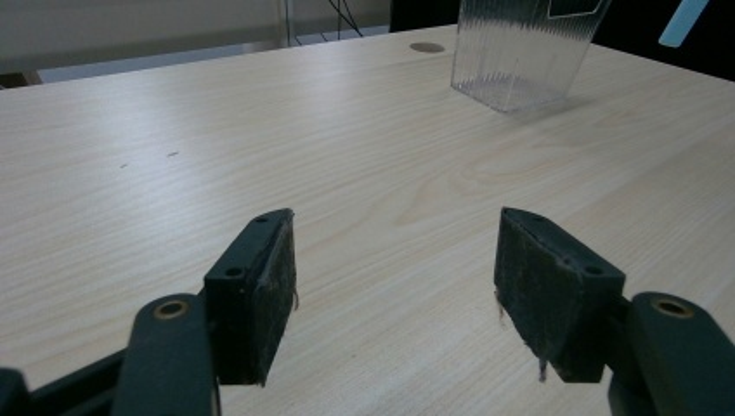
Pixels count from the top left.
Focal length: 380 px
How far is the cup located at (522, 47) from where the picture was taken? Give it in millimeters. I'd estimate 316 mm.
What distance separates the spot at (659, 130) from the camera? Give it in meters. 0.349 m, roughly.
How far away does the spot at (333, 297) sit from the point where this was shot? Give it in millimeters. Depth: 183 mm.
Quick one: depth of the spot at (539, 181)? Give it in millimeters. 271 mm, roughly.
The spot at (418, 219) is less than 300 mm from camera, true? yes
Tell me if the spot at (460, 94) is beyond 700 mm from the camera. no
